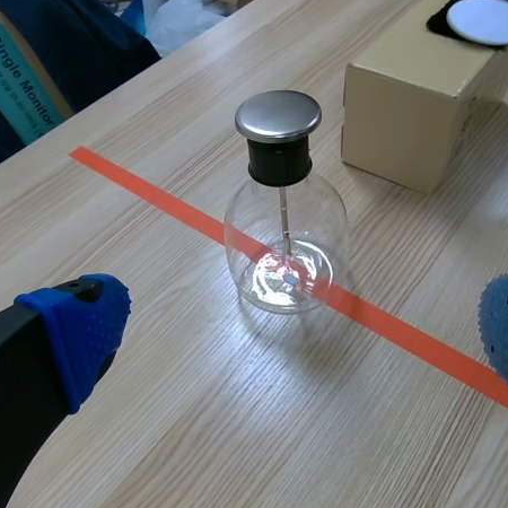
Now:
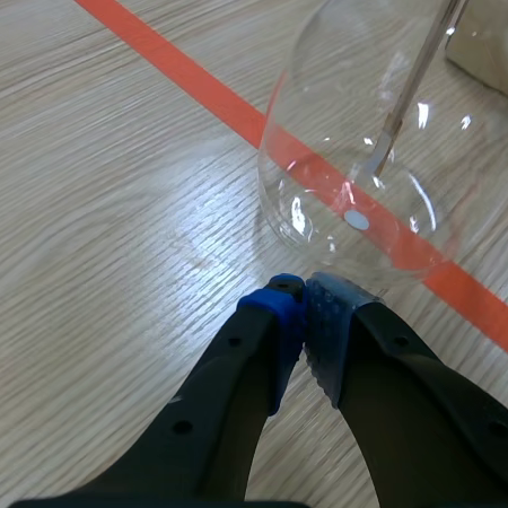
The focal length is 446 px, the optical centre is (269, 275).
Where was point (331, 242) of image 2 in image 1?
[278, 294]
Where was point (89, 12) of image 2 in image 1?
[131, 192]
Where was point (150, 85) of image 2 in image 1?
[171, 227]
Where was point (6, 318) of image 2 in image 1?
[123, 365]
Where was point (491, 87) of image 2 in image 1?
[372, 176]
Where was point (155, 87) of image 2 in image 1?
[174, 228]
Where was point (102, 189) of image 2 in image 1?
[156, 292]
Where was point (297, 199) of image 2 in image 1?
[258, 275]
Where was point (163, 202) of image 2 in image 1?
[187, 292]
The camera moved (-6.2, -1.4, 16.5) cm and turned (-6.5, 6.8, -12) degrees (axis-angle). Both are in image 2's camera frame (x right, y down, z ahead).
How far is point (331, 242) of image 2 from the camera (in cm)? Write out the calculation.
Same point in image 1: (278, 294)
Lens distortion: small
Without the rotation = (278, 294) rotated by (6.5, -6.8, 12) degrees = (226, 240)
Disparity in x = 226 - 331 = -105 px
Pixels from centre = 226 - 269 = -43 px
Depth = (focal length * move right - pixels from centre * move ahead) / disparity = (446 * (-6.2) - (-43) * 16.5) / (-105) = (-2765.2 - (-709.5)) / (-105) = -2055.7 / (-105) = 19.6 cm
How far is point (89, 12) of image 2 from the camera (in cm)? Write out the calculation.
Same point in image 1: (131, 192)
Lens distortion: small
Without the rotation = (131, 192) rotated by (6.5, -6.8, 12) degrees = (93, 98)
Disparity in y = 98 - 12 = 86 px
Pixels from centre = 98 - 275 = -177 px
Depth = (focal length * move down - pixels from centre * move ahead) / disparity = (446 * (-1.4) - (-177) * 16.5) / 86 = (-624.4 - (-2920.5)) / 86 = 2296.1 / 86 = 26.7 cm
